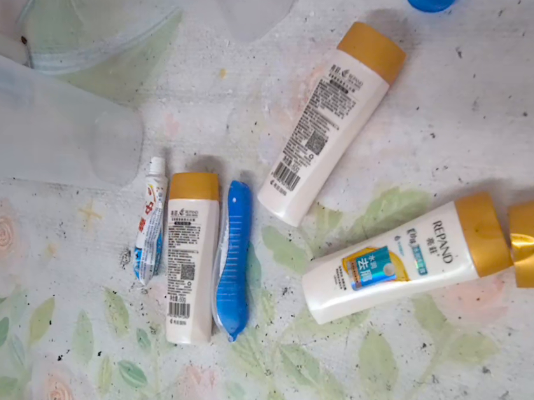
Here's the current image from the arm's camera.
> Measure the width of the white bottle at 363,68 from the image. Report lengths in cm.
3.5 cm
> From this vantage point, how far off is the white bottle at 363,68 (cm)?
25.2 cm
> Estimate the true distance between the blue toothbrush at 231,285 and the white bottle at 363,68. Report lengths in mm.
161 mm
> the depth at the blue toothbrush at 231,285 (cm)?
30.9 cm
